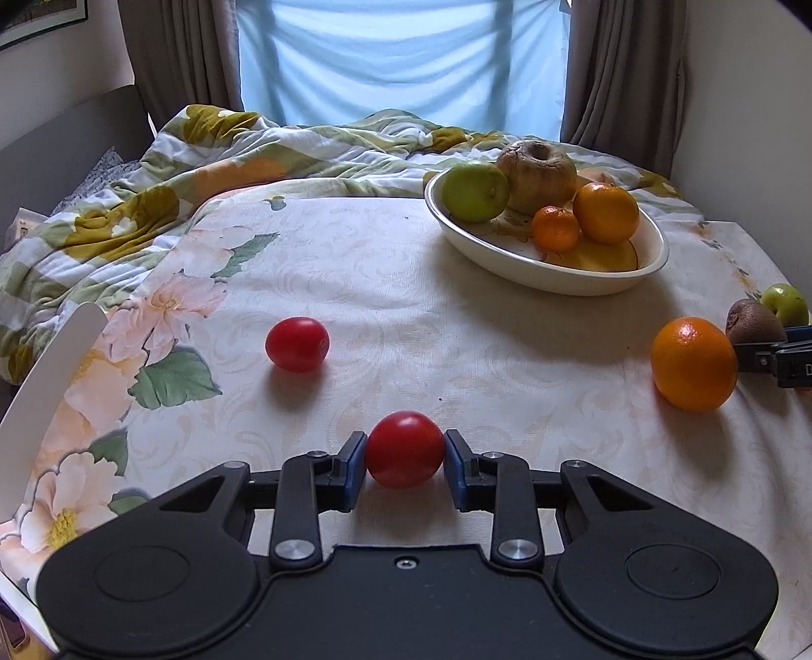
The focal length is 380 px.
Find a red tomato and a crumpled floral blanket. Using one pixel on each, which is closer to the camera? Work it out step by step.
Red tomato: pixel (405, 448), depth ≈ 12.9 cm
Crumpled floral blanket: pixel (153, 168), depth ≈ 78.3 cm
Depths: 12.9 < 78.3
Closer: red tomato
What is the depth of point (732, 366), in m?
0.15
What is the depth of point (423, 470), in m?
0.13
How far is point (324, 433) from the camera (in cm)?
17.3
